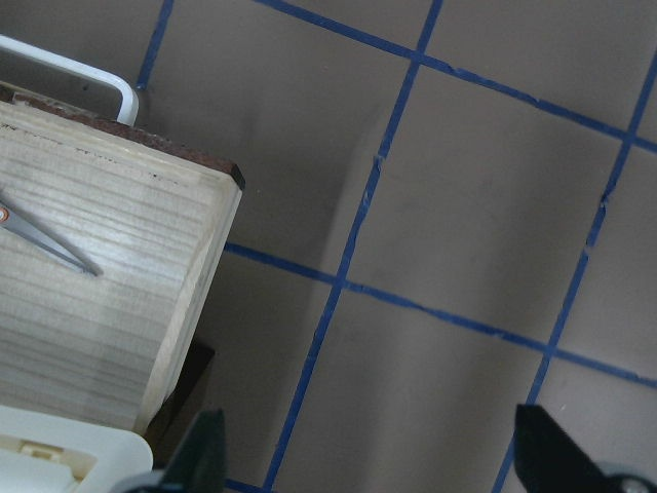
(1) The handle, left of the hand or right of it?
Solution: Left.
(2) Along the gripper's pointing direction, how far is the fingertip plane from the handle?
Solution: 18.3 cm.
